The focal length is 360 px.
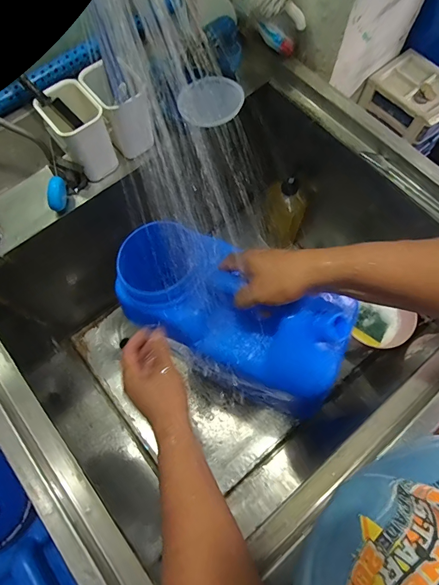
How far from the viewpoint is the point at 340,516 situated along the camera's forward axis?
1.151ft

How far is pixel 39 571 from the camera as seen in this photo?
42.3cm

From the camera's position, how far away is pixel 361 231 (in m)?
0.889

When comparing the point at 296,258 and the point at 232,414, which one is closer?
the point at 296,258

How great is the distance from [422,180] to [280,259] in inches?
14.08

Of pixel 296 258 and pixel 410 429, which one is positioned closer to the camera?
pixel 296 258

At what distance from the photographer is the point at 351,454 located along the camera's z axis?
0.435 meters

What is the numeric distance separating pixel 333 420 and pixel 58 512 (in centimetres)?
62.3

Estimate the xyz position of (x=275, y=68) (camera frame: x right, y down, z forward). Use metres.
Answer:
(0.102, -0.405, 0.645)

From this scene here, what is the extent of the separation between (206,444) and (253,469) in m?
0.116

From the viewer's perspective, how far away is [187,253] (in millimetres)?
472

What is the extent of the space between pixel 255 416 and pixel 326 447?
176 millimetres

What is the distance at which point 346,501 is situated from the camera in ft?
1.174

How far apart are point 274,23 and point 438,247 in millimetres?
504

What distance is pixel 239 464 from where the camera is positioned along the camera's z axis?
2.610 feet

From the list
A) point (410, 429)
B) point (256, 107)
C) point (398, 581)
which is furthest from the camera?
point (256, 107)

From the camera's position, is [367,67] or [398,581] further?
[367,67]

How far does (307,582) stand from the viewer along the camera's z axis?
13.17 inches

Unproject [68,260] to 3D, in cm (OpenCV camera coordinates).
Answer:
(-36.2, -7.7, 85.7)

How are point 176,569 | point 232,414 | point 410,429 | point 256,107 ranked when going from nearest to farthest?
1. point 176,569
2. point 410,429
3. point 256,107
4. point 232,414

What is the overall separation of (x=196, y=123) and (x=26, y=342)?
1.785ft

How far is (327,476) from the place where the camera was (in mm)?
435

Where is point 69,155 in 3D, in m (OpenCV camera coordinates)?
(-0.221, -0.201, 0.523)
